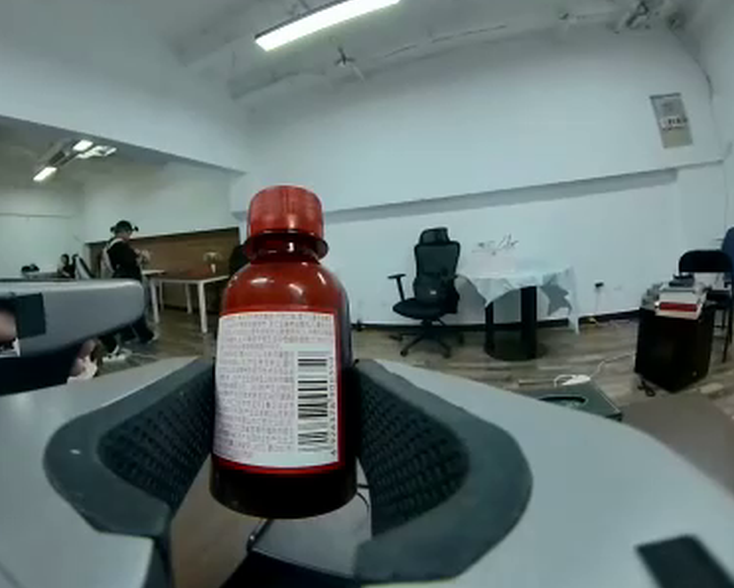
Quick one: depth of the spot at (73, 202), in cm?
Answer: about 514.7 cm
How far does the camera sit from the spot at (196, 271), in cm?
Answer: about 447.5 cm
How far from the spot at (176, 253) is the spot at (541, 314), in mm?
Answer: about 5624 mm
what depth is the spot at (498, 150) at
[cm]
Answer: about 314.3 cm
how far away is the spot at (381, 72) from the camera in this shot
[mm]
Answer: about 3189 mm
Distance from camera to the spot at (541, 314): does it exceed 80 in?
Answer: yes
